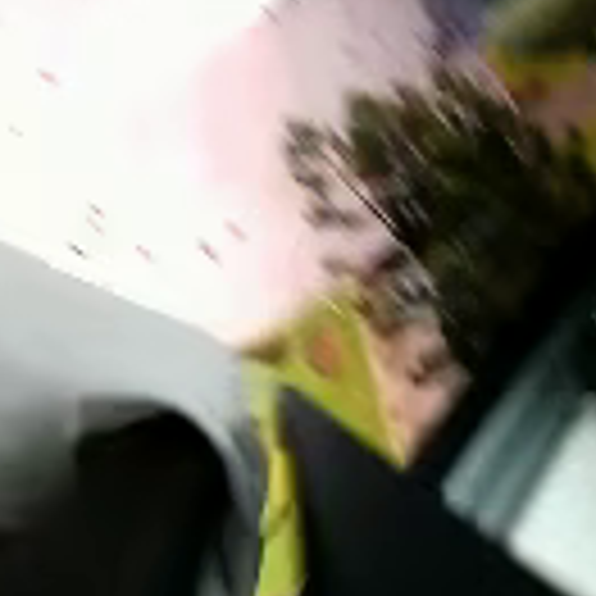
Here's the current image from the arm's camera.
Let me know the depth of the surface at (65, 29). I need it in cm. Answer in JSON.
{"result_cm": 58.2}
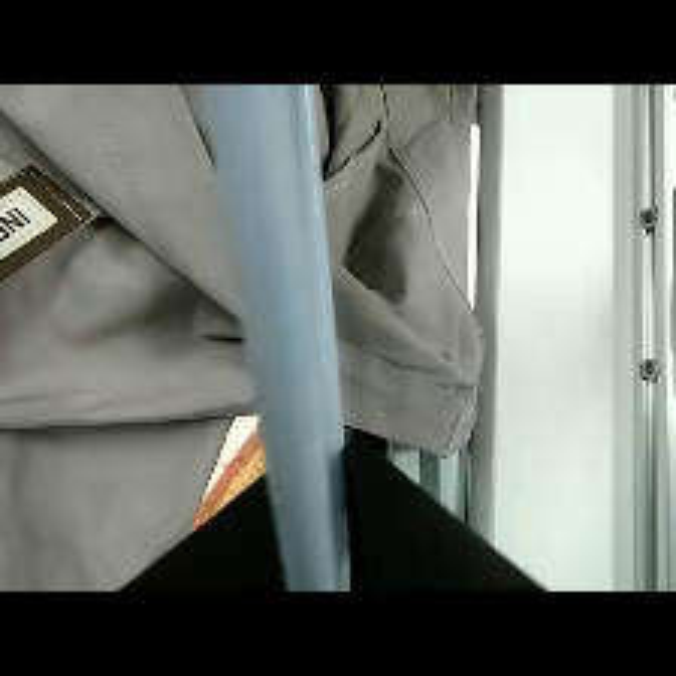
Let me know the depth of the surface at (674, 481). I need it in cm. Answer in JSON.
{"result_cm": 32.6}
